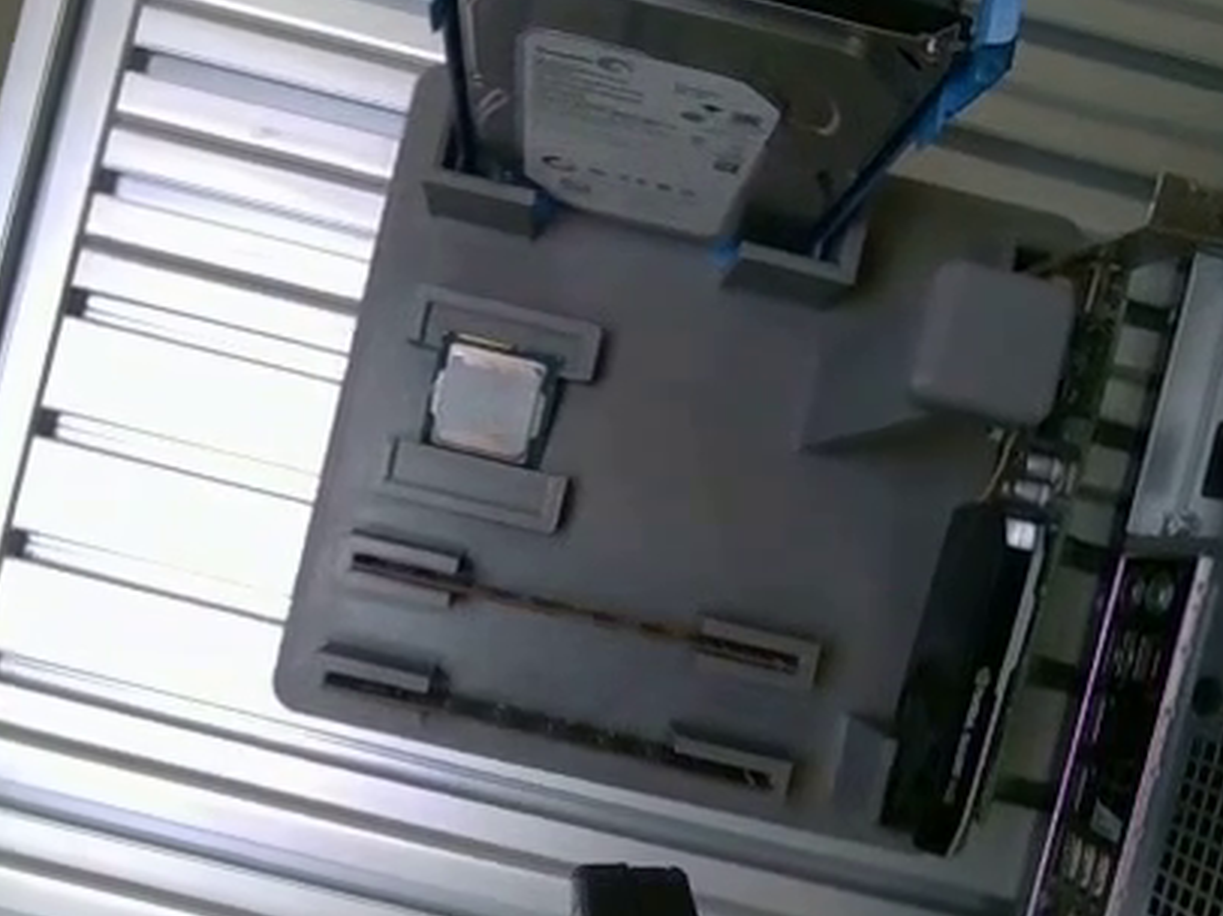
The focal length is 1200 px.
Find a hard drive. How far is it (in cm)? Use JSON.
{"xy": [682, 85], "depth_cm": 26.0}
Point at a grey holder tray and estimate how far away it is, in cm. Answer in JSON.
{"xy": [787, 525], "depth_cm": 36.8}
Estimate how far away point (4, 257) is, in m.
0.371
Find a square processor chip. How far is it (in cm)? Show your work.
Location: (489, 399)
Edge pixels: (435, 386), (547, 421)
Apparent size = √((547 - 435)² + (421 - 386)²) = 117 px
True size ≈ 3.5 cm
Distance from the camera = focal length · true size / apparent size = 1200 · 3.5 / 117 = 35.9 cm
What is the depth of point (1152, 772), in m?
0.323
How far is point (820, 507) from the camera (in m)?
0.369
